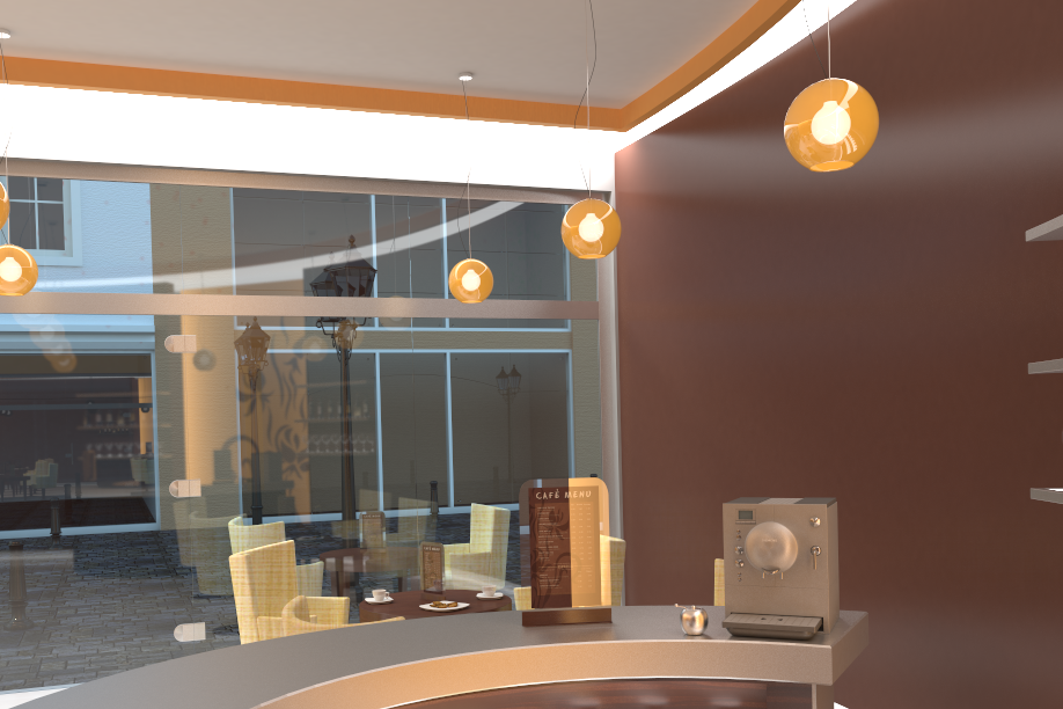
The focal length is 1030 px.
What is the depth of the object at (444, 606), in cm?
563.9
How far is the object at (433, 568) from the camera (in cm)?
591.5
